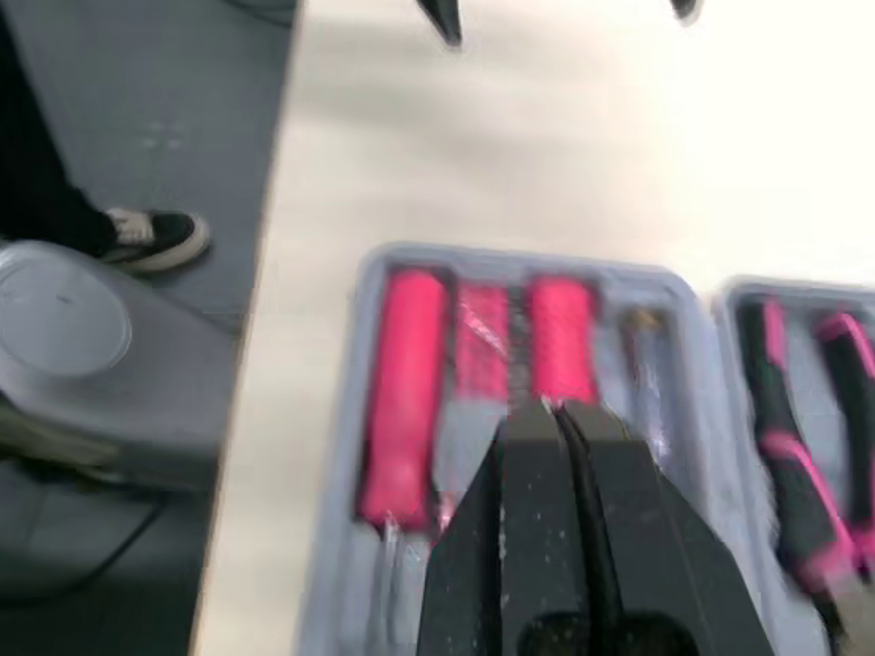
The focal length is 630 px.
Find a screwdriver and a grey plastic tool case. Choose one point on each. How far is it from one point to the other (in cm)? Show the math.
Screwdriver: at (406, 368), depth: about 20.1 cm
Grey plastic tool case: at (717, 468), depth: about 18.9 cm
Offset in the image plane: about 10.1 cm
Depth offset = 20.1 - 18.9 = 1.2 cm
Straight-line distance = sqrt(offset in the image plane^2 + depth offset^2) = sqrt(10.1^2 + 1.2^2) = 10.2 cm
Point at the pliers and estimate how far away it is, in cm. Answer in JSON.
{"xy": [853, 561], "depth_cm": 18.3}
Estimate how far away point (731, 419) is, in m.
0.20
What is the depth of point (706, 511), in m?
0.18
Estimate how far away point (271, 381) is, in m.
0.21
